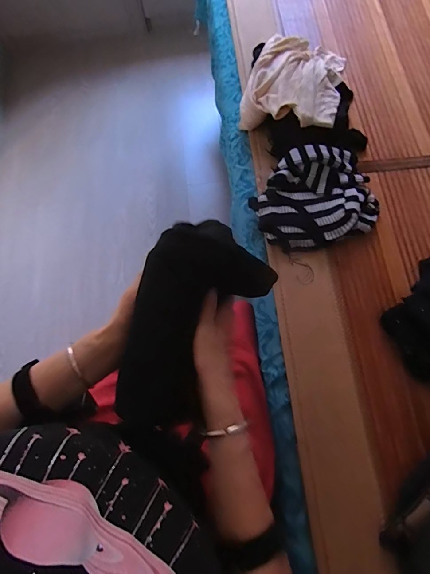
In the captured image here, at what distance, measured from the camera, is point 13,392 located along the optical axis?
380 millimetres

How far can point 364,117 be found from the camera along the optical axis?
2.523 feet

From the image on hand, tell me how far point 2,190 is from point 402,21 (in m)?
1.493

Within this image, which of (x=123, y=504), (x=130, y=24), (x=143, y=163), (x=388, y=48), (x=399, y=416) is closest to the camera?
(x=123, y=504)

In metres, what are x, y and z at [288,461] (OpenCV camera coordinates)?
(0.122, 0.288, 0.567)

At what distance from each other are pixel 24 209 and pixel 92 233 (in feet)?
0.973

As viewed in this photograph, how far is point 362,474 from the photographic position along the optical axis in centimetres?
53.9

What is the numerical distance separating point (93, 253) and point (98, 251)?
0.074ft

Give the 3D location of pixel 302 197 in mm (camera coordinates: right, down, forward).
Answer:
(170, -174, 669)

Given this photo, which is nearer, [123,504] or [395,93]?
[123,504]

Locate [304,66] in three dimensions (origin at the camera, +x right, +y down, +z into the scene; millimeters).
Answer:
(184, -455, 709)

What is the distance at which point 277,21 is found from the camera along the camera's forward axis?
2.891ft

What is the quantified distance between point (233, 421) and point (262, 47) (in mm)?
835

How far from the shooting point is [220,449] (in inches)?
13.75

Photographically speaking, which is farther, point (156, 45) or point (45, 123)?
point (156, 45)

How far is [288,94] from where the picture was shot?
2.246 feet

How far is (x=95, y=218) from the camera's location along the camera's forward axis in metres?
1.467

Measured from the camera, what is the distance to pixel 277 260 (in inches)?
26.30

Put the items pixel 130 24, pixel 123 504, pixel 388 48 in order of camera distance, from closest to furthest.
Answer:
pixel 123 504 < pixel 388 48 < pixel 130 24

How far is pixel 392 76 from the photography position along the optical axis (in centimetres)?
82.0

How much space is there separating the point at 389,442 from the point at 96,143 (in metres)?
1.498

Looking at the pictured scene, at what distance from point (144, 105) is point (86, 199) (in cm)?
47.2

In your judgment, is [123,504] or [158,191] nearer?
[123,504]
